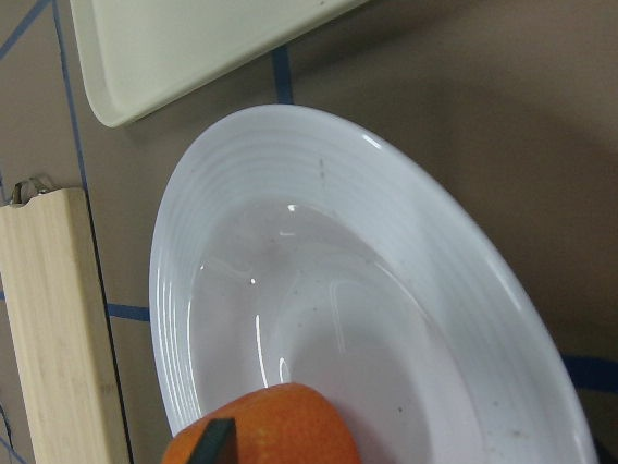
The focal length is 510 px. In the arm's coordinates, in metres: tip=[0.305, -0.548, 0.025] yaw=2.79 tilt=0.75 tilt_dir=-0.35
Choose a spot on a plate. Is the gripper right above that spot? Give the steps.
Plate: at (326, 200)
Spot straight below the gripper: (428, 403)
Gap right in the image ≈ -0.016 m
Gap up in the image ≈ 0.071 m
Image right, in the arm's axes = (cos(yaw), sin(yaw)) = (cos(2.79), sin(2.79)) = (-0.939, 0.344)
Image up, in the arm's axes = (-sin(yaw), cos(yaw)) = (-0.344, -0.939)
Move = gap right × image right + gap up × image up = -0.016 × (-0.939, 0.344) + 0.071 × (-0.344, -0.939) = (-0.009, -0.072) m
Target = tip + move = (0.305, -0.548) + (-0.009, -0.072) = (0.296, -0.620) m
Distance to move = √((-0.009)² + (-0.072)²) = 0.073 m
Lined up (within 0.02 m)? 0.073 ≥ 0.02, so no
